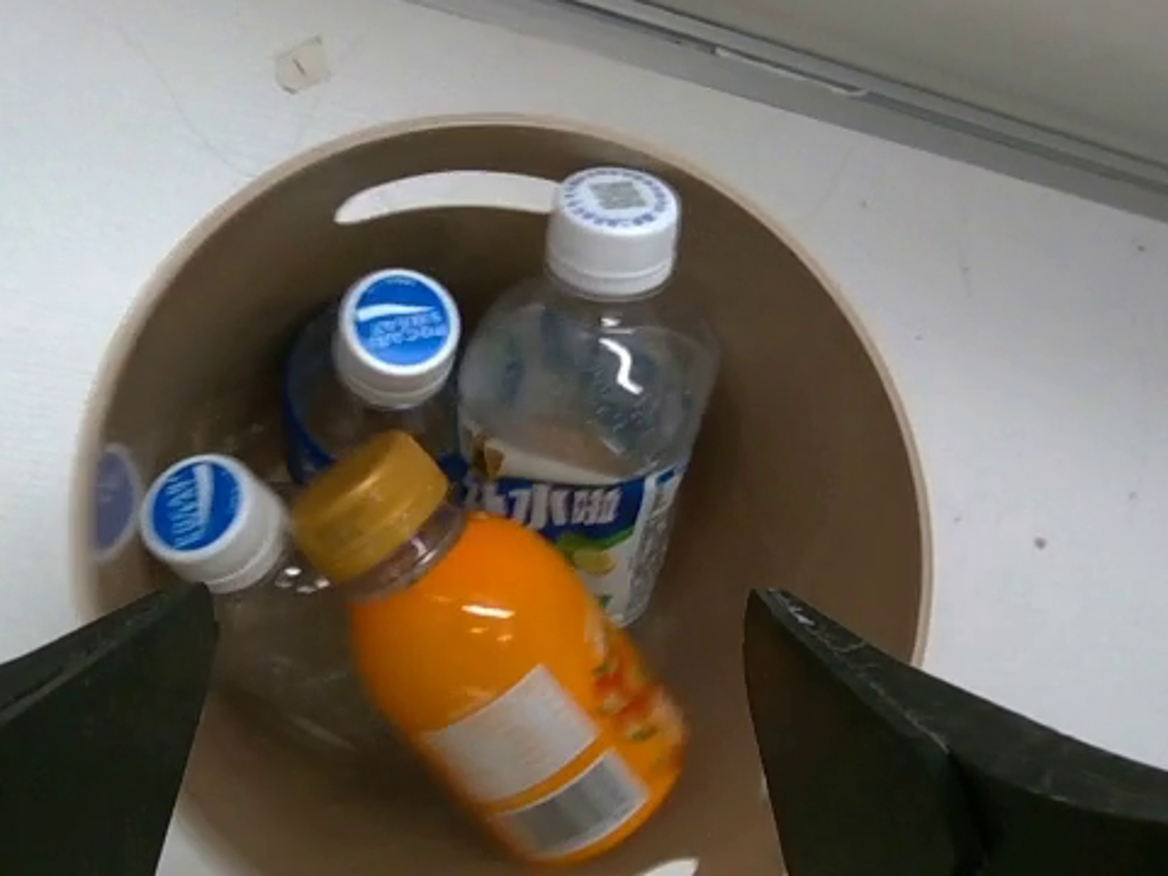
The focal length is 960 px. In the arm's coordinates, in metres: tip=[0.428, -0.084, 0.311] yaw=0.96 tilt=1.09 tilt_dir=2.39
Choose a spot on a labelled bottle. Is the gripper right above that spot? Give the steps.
Labelled bottle: at (587, 368)
Going straight down, the gripper lands at: (394, 633)
Offset right in the picture ≈ 0.044 m
Offset up in the picture ≈ 0.066 m
Picture right, in the arm's axes = (cos(yaw), sin(yaw)) = (cos(0.96), sin(0.96)) = (0.574, 0.819)
Picture up, in the arm's axes = (-sin(yaw), cos(yaw)) = (-0.819, 0.574)
Move = offset right × picture right + offset up × picture up = 0.044 × (0.574, 0.819) + 0.066 × (-0.819, 0.574) = (-0.029, 0.074) m
New position = tip + move = (0.428, -0.084) + (-0.029, 0.074) = (0.399, -0.010) m
Distance to move = √((-0.029)² + 0.074²) = 0.079 m
Lined up (within 0.02 m)? 0.079 ≥ 0.02, so no
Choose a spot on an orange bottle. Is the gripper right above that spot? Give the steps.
Orange bottle: at (495, 663)
Going straight down, the gripper lands at: (394, 633)
Offset right in the picture ≈ 0.023 m
Offset up in the picture ≈ -0.006 m
Picture right, in the arm's axes = (cos(yaw), sin(yaw)) = (cos(0.96), sin(0.96)) = (0.574, 0.819)
Picture up, in the arm's axes = (-sin(yaw), cos(yaw)) = (-0.819, 0.574)
Move = offset right × picture right + offset up × picture up = 0.023 × (0.574, 0.819) + (-0.006) × (-0.819, 0.574) = (0.018, 0.015) m
New position = tip + move = (0.428, -0.084) + (0.018, 0.015) = (0.446, -0.069) m
Distance to move = √(0.018² + 0.015²) = 0.023 m
Lined up (within 0.02 m)? 0.023 ≥ 0.02, so no
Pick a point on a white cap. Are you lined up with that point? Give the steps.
White cap: at (614, 217)
Going straight down, the gripper lands at: (394, 633)
Offset right in the picture ≈ 0.042 m
Offset up in the picture ≈ 0.093 m
Picture right, in the arm's axes = (cos(yaw), sin(yaw)) = (cos(0.96), sin(0.96)) = (0.574, 0.819)
Picture up, in the arm's axes = (-sin(yaw), cos(yaw)) = (-0.819, 0.574)
Move = offset right × picture right + offset up × picture up = 0.042 × (0.574, 0.819) + 0.093 × (-0.819, 0.574) = (-0.052, 0.088) m
New position = tip + move = (0.428, -0.084) + (-0.052, 0.088) = (0.376, 0.004) m
Distance to move = √((-0.052)² + 0.088²) = 0.102 m
Lined up (within 0.02 m)? 0.102 ≥ 0.02, so no
